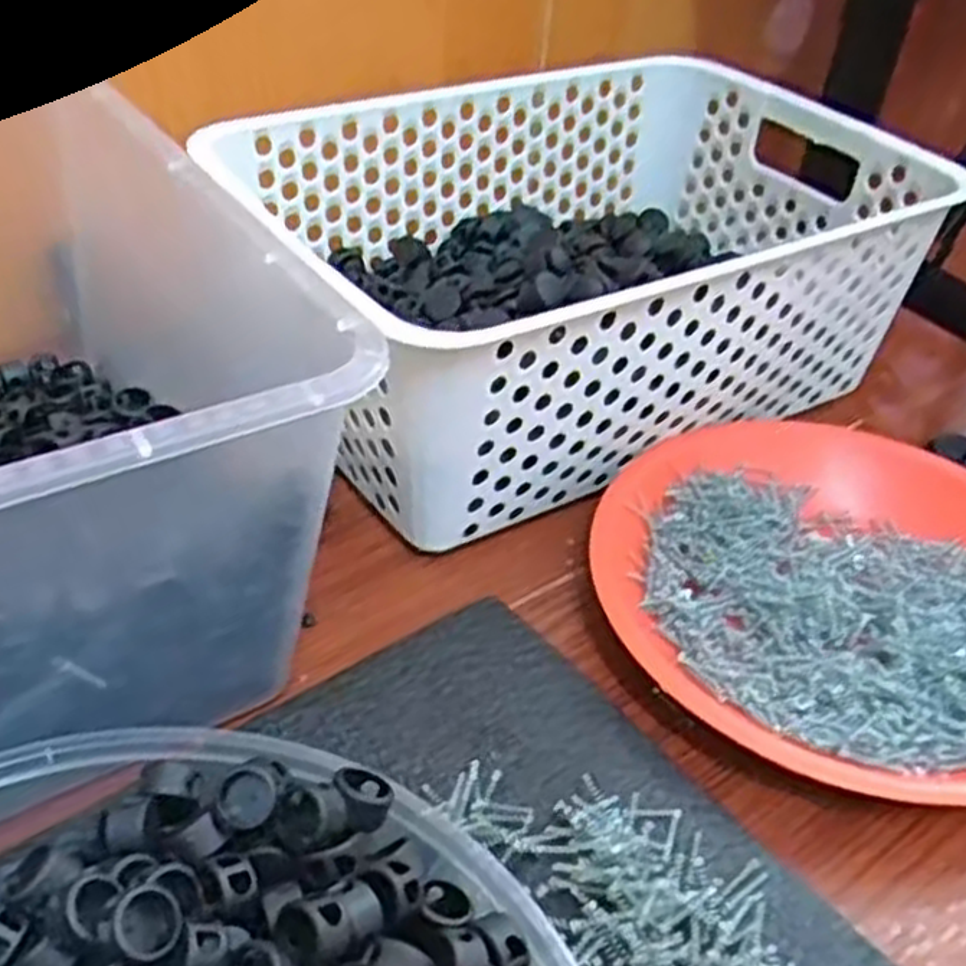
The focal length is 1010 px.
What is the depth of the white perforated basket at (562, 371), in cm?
48.9
